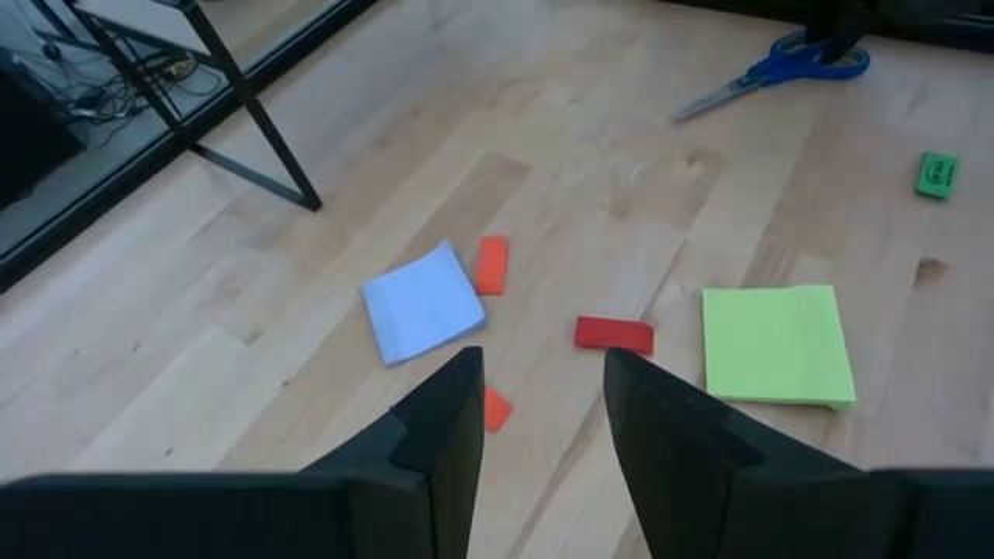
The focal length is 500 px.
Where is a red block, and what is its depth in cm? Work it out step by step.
Location: (601, 333)
Edge pixels: (577, 330), (652, 339)
Size in pixels = √((652 − 577)² + (339 − 330)²) = 76 px
Physical size ≈ 4.8 cm
Distance = focal length × physical size ÷ size in pixels = 500 × 4.8 ÷ 76 = 31.6 cm
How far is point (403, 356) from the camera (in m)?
0.341
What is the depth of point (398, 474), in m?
0.057
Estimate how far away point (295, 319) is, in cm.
37.6
